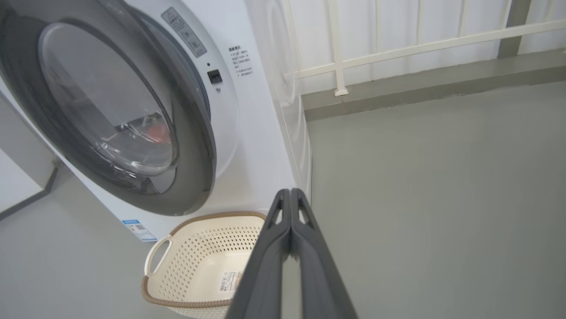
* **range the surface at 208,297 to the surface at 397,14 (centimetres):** 142.4
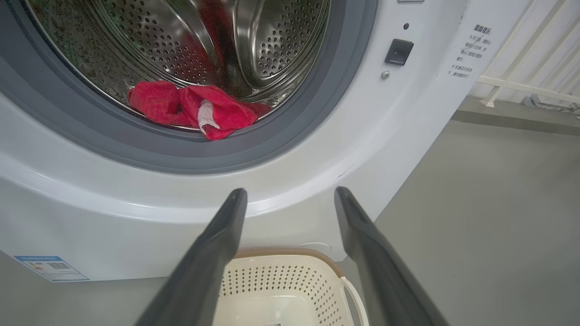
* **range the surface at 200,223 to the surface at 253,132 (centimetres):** 15.8
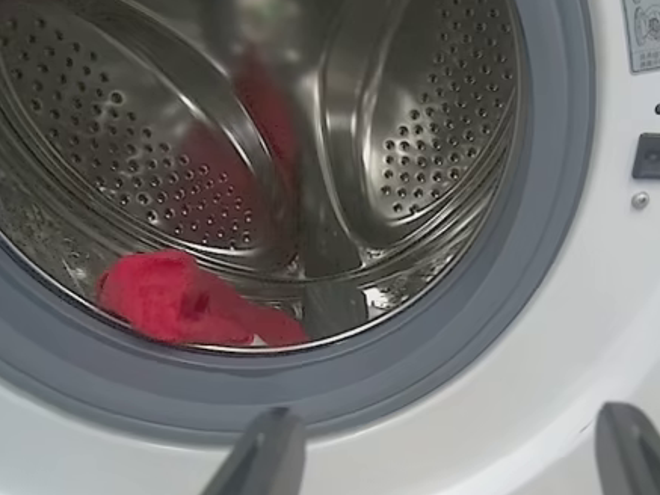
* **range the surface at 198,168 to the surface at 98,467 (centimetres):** 36.1
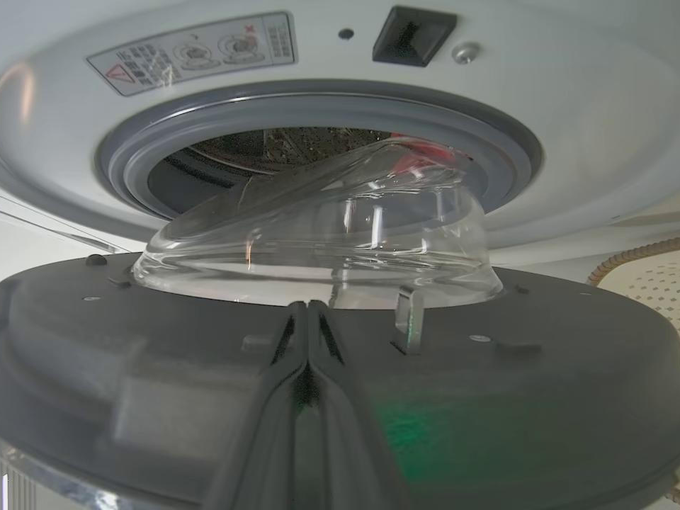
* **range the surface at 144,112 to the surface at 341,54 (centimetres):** 10.3
